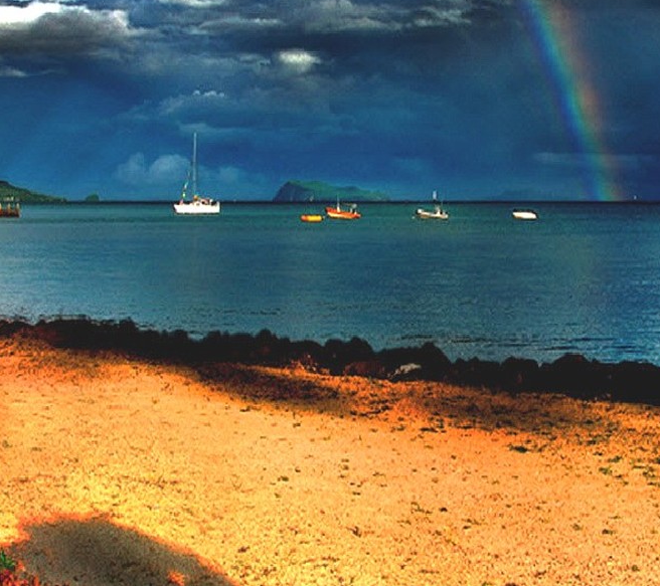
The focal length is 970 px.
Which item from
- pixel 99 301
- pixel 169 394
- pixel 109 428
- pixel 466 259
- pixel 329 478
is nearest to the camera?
pixel 329 478

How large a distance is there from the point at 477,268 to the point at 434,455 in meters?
49.5

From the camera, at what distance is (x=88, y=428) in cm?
1281

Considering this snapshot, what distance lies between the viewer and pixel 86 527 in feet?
28.9

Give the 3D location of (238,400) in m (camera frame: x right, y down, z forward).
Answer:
(-1.27, 1.57, 14.96)

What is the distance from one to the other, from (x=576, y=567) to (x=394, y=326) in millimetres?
26090

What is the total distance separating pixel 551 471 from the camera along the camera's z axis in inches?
420

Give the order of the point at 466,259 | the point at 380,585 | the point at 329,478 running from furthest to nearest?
the point at 466,259
the point at 329,478
the point at 380,585

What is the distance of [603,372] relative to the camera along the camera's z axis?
16501 mm

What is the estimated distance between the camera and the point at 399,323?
113 ft

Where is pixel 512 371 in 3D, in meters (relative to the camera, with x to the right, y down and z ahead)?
(3.29, 1.41, 17.21)

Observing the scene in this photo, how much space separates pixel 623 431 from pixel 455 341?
16.9m

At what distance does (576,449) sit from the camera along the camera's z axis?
11.7m

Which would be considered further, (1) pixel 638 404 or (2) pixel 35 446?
(1) pixel 638 404

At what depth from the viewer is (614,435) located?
1240 cm

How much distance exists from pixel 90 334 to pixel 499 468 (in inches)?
555

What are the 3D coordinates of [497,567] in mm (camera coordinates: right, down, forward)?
(1324, 2129, 7633)

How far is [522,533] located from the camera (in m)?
8.51

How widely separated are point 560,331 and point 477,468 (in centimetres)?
2157

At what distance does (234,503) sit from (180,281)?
4483 centimetres

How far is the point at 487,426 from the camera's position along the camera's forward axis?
43.3 feet

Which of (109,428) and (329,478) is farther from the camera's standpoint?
(109,428)

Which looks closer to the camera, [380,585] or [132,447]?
[380,585]
